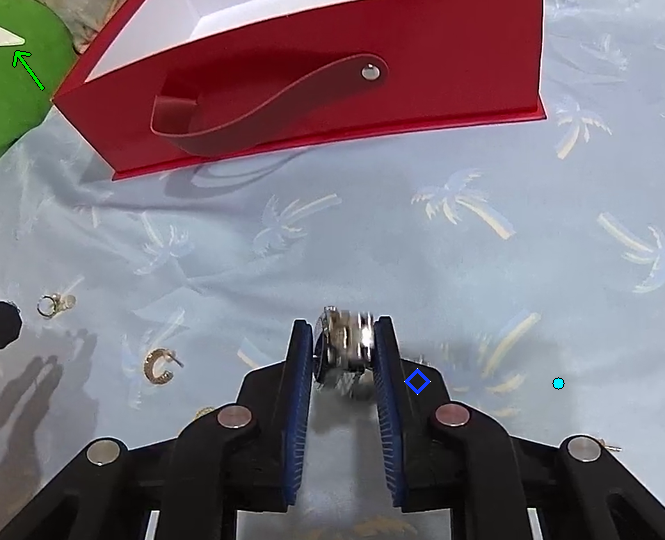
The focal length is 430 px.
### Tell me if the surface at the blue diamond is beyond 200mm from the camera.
no

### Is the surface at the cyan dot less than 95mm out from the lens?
no

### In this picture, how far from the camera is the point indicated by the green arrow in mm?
460mm

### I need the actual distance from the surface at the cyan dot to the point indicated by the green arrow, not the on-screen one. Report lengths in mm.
743mm

